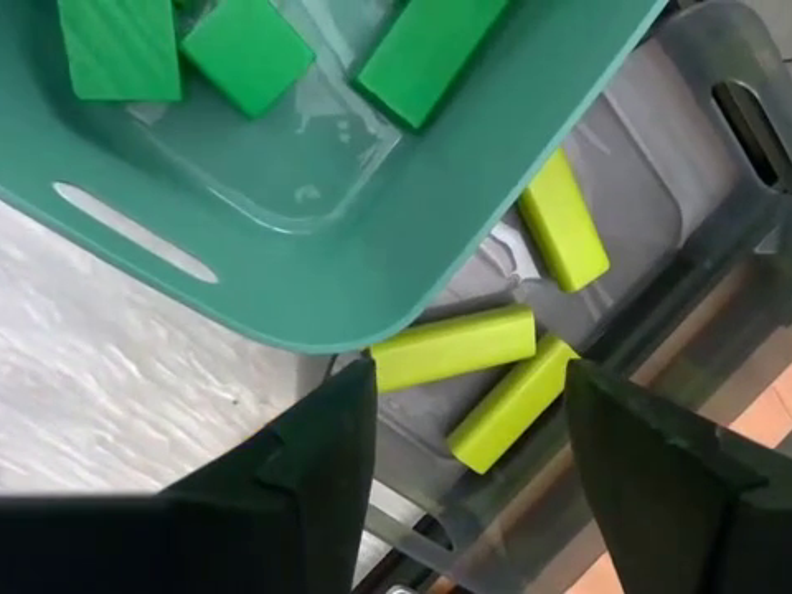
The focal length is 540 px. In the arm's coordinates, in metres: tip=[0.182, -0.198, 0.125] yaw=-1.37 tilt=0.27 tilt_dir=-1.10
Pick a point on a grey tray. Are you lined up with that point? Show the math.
Grey tray: at (677, 215)
Going straight down, the gripper lands at: (404, 309)
Gap right in the image ~ 0.164 m
Gap up in the image ~ 0.010 m
Image right, in the arm's axes = (cos(yaw), sin(yaw)) = (cos(-1.37), sin(-1.37)) = (0.199, -0.980)
Image up, in the arm's axes = (-sin(yaw), cos(yaw)) = (0.980, 0.199)
Move = gap right * image right + gap up * image up = 0.164 * (0.199, -0.980) + 0.010 * (0.980, 0.199) = (0.042, -0.159) m
New position = tip + move = (0.182, -0.198) + (0.042, -0.159) = (0.224, -0.357) m
Distance to move = sqrt(0.042**2 + (-0.159)**2) = 0.164 m
Lined up (within 0.02 m)? 0.164 >= 0.02, so no
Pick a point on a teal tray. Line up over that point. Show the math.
Teal tray: at (378, 248)
Going straight down, the gripper lands at: (404, 309)
Gap right in the image ~ 0.000 m
Gap up in the image ~ 0.010 m
Image right, in the arm's axes = (cos(yaw), sin(yaw)) = (cos(-1.37), sin(-1.37)) = (0.199, -0.980)
Image up, in the arm's axes = (-sin(yaw), cos(yaw)) = (0.980, 0.199)
Move = gap right * image right + gap up * image up = 0.000 * (0.199, -0.980) + 0.010 * (0.980, 0.199) = (0.010, 0.002) m
New position = tip + move = (0.182, -0.198) + (0.010, 0.002) = (0.192, -0.196) m
Distance to move = sqrt(0.010**2 + 0.002**2) = 0.010 m
Lined up already (within 0.02 m)? 0.010 < 0.02, so yes
